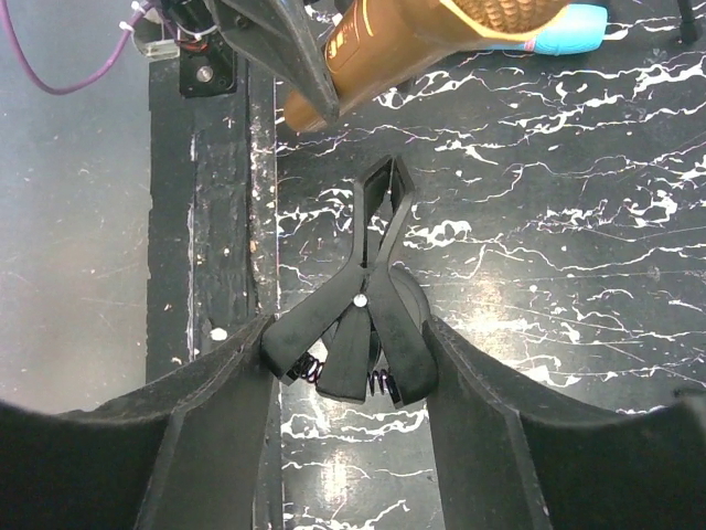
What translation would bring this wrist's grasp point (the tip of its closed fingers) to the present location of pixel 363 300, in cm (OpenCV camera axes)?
(0.5, -0.9, -0.6)

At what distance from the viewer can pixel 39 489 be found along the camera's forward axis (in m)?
0.042

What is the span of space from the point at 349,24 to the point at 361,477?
1.287 ft

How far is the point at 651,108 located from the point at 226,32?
0.412 m

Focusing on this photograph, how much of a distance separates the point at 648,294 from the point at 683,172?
122mm

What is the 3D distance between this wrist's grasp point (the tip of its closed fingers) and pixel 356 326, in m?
0.011

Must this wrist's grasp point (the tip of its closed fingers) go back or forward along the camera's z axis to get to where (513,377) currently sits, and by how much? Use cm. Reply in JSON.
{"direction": "back", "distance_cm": 5.7}

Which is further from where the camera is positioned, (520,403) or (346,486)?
(346,486)

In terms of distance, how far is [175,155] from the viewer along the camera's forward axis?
0.503 meters

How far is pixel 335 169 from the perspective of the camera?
0.467m

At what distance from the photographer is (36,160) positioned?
1.767 feet

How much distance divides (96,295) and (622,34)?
634mm

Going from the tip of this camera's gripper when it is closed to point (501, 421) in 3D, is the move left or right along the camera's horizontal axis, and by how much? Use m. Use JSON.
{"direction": "right", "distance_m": 0.026}

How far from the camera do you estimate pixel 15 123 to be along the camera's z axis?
55.3 centimetres

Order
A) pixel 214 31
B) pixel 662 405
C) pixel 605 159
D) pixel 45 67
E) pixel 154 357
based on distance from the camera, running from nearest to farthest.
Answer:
pixel 662 405, pixel 605 159, pixel 154 357, pixel 214 31, pixel 45 67

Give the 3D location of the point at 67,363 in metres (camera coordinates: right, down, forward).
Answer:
(-0.329, 0.109, 0.492)

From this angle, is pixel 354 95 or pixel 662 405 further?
pixel 662 405

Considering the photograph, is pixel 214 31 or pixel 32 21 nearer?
pixel 214 31

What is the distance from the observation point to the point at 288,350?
0.130 metres

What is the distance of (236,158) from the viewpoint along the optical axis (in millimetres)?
493

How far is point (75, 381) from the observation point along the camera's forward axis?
487mm

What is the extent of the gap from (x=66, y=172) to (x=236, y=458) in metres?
0.564

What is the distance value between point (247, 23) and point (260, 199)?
0.279 meters

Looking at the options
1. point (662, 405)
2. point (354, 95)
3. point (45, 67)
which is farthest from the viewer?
point (45, 67)

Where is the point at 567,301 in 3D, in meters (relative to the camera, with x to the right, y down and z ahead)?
(0.203, 0.031, 0.408)

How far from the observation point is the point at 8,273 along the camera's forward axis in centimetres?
52.3

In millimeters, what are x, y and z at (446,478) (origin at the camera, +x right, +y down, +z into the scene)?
(24, 54, 112)
